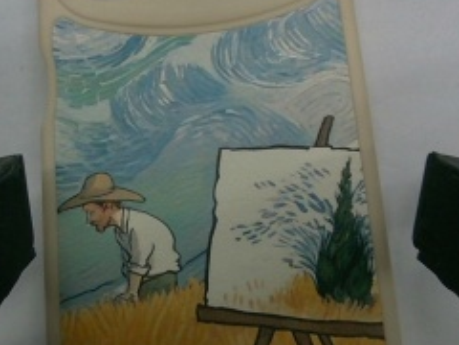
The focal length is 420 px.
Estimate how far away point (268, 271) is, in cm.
9.9
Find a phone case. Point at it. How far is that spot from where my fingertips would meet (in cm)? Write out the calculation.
Where the fingertips would meet: pixel (224, 168), depth ≈ 11.4 cm
Phone case: pixel (205, 148), depth ≈ 10.4 cm
Forward = object depth − fingertip depth = 10.4 − 11.4 = -1.0 cm
Right of the fingertips ≈ -0.6 cm
Down from the fingertips ≈ -0.5 cm
Total distance = √(forward² + right² + down²) = √((-1.0)² + (-0.6)² + (-0.5)²) = 1.3 cm
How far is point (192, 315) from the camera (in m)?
0.098
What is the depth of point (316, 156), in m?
0.103
